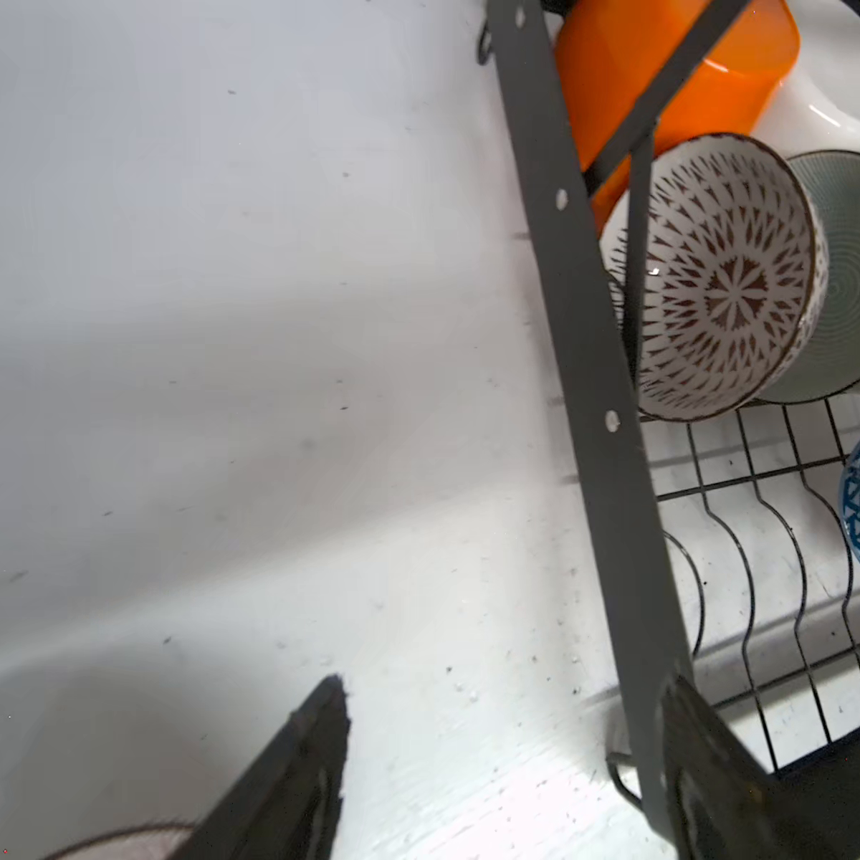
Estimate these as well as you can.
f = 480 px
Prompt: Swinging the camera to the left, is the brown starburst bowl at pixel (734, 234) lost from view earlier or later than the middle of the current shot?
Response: earlier

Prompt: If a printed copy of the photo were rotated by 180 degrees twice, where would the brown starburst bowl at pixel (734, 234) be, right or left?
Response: right

